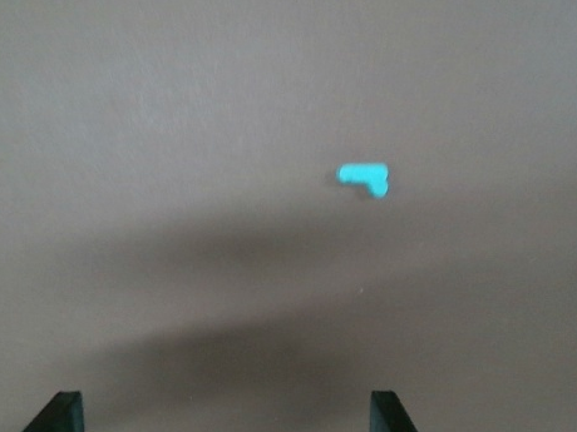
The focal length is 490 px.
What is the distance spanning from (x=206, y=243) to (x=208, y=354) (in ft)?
0.195

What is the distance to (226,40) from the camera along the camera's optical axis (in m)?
0.241

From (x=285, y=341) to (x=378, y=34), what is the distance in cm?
16.7

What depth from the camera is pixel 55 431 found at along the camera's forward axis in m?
0.126

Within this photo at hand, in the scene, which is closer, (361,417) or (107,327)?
(107,327)

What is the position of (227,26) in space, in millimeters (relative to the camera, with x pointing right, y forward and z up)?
(-31, 241, 94)

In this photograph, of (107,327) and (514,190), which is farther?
(514,190)

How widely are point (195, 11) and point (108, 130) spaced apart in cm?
7.3

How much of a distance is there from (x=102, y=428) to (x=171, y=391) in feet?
0.135

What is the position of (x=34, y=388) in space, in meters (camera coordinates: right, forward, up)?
(-0.131, 0.241, -0.089)

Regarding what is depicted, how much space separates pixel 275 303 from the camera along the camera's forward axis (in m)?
0.256

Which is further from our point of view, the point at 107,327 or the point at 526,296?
the point at 526,296

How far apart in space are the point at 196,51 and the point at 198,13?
1.9cm

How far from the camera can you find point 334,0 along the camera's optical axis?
0.247 m

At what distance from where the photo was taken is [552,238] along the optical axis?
0.276m

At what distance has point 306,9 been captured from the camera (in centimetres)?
24.6

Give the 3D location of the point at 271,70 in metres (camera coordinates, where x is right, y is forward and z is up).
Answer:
(-0.009, 0.246, 0.073)

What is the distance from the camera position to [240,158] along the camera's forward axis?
247 mm

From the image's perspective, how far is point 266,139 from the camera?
9.78 inches

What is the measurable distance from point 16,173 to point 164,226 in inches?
3.03

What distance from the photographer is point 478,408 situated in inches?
11.00
